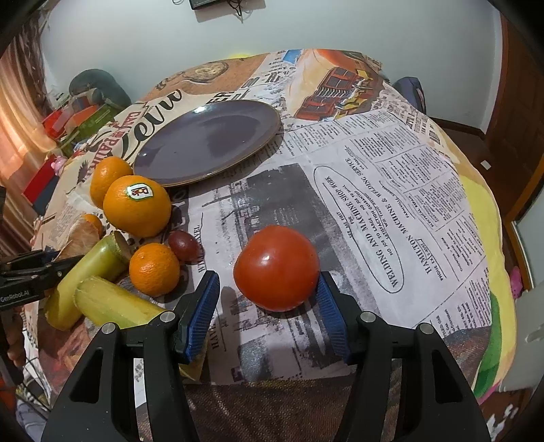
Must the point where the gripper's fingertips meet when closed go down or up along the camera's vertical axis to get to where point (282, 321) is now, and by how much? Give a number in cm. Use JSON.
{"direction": "down", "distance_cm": 2.1}

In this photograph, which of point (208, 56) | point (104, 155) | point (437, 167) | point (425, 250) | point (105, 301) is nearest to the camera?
point (105, 301)

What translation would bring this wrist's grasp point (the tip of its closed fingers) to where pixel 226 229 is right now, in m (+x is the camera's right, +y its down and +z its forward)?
(-0.031, -0.033, 0.033)

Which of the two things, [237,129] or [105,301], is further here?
[237,129]

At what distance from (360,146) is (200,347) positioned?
224mm

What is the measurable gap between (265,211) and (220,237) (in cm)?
4.1

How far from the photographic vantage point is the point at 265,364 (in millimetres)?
101

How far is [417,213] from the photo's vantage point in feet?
0.459

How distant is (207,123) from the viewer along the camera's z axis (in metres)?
0.274

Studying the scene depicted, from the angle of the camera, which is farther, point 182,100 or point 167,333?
point 182,100

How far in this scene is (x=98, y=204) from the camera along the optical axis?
0.191m

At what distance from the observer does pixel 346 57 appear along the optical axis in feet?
1.227

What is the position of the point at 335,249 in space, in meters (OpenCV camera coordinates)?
(0.048, 0.016, 0.139)

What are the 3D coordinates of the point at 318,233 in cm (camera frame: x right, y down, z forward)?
(3.8, 0.6, 14.9)

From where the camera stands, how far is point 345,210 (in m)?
0.155

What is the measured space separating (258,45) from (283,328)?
1.400m

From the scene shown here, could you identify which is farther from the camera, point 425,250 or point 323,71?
point 323,71

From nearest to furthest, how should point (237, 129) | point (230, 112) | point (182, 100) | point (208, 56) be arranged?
point (237, 129) < point (230, 112) < point (182, 100) < point (208, 56)

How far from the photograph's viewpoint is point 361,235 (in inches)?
5.52

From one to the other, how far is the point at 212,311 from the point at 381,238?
0.397 ft

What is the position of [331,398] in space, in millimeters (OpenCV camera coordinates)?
(37, 97, 83)

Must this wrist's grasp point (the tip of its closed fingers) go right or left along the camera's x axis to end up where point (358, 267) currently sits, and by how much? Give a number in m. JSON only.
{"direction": "right", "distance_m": 0.060}

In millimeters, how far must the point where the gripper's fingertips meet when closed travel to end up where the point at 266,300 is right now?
30

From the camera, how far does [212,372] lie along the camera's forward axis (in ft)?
0.326

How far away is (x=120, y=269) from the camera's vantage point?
0.471 ft

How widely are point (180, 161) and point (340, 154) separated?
18.4 cm

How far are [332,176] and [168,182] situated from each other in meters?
0.161
